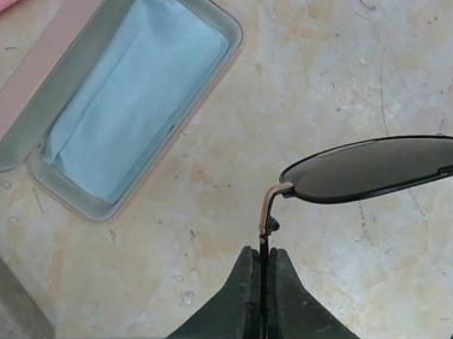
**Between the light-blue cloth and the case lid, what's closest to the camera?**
case lid

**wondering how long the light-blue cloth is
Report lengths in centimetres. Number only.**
13.5

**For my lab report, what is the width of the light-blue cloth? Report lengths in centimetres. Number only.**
6.1

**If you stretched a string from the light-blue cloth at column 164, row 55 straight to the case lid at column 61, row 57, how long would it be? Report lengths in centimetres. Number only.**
8.4

